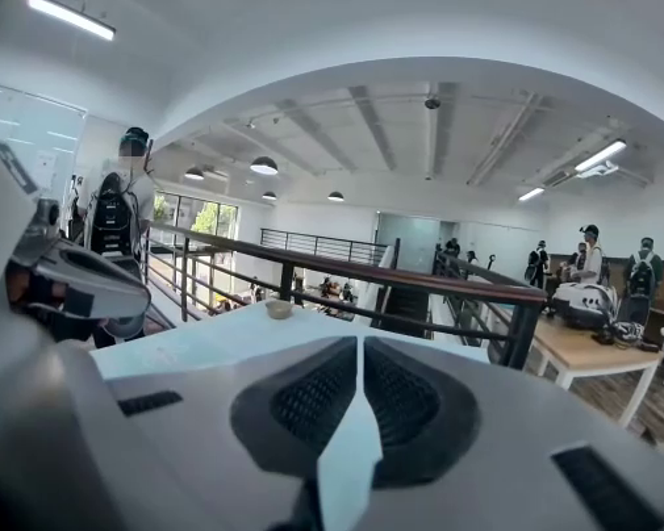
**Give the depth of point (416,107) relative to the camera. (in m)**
2.777 m

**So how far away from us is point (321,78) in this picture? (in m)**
0.977 m

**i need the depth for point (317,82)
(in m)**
1.020 m

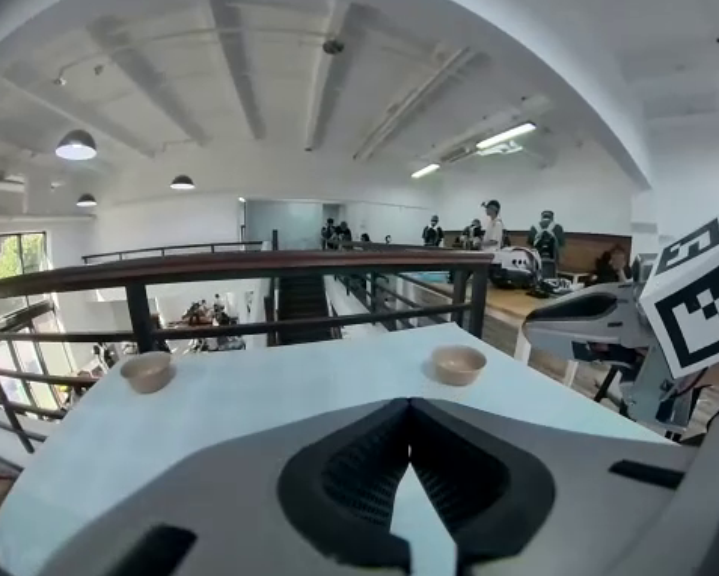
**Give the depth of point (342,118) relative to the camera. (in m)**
4.259 m

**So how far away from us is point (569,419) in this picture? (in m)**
0.262 m

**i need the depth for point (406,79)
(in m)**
2.770 m

